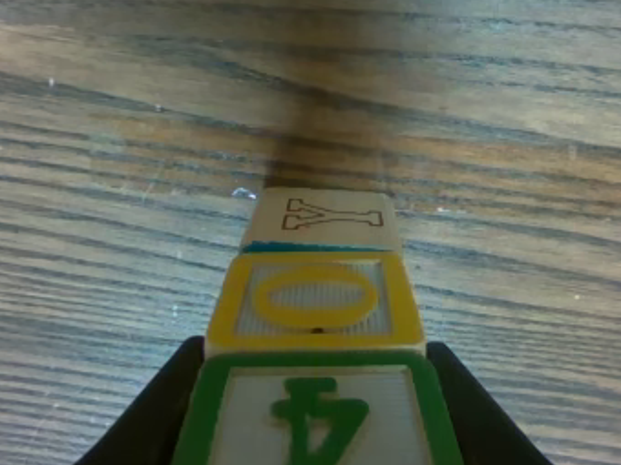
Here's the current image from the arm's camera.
Please estimate the fingertips' distance from the green-faced cube at (305, 418). Roughly is fine.
-> 31 mm.
How far is the yellow-rimmed cube at (305, 301) laterally from where the fingertips are? Roughly is fine.
-> Left: 4 mm.
in gripper frame, up/down to the yellow-rimmed cube at (305, 301)? Roughly is fine.
-> Up: 15 mm.
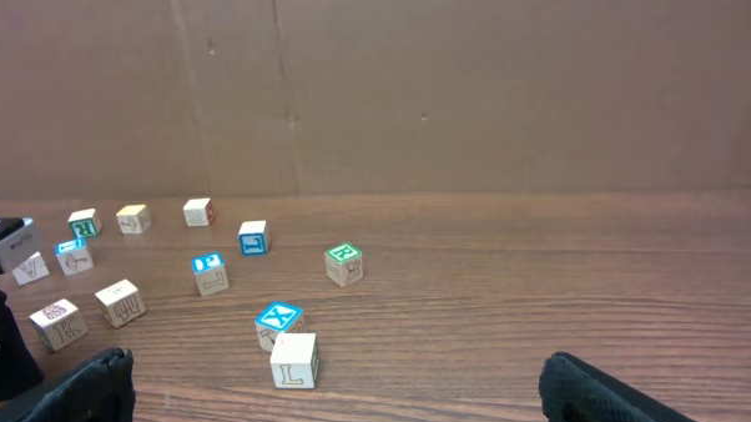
Please estimate the fingertips' distance from the pale wooden cube at (59, 323).
A: 1397 mm B: 898 mm C: 372 mm D: 578 mm
-> C
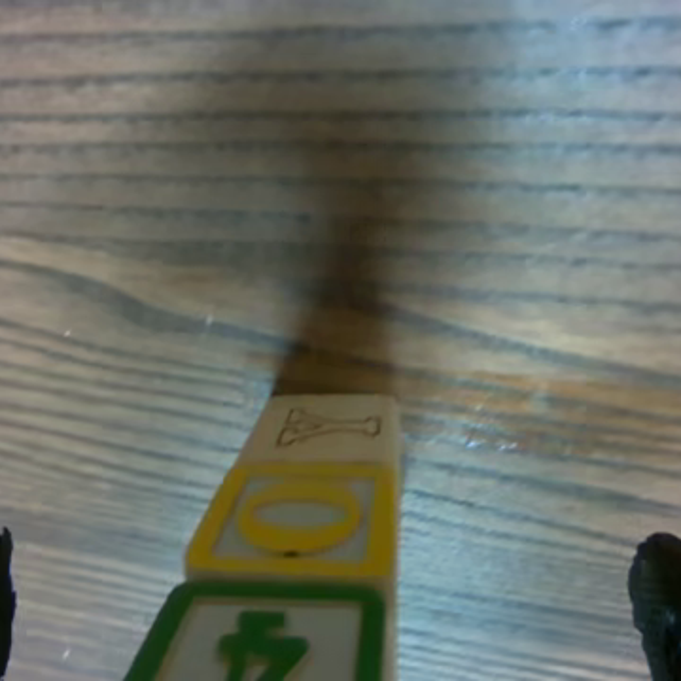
Please estimate the fingertips' distance from the wooden cube at (237, 630). Roughly is fine.
-> 23 mm.
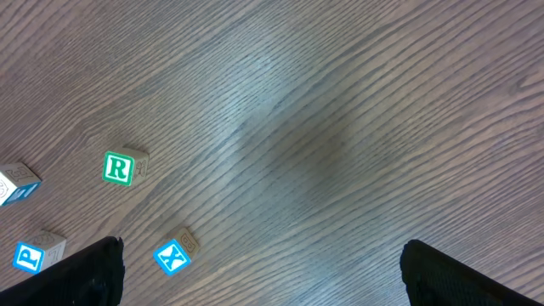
Please estimate the fingertips' distance from the green-faced cube at (125, 161).
A: 223 mm B: 594 mm C: 364 mm
-> A
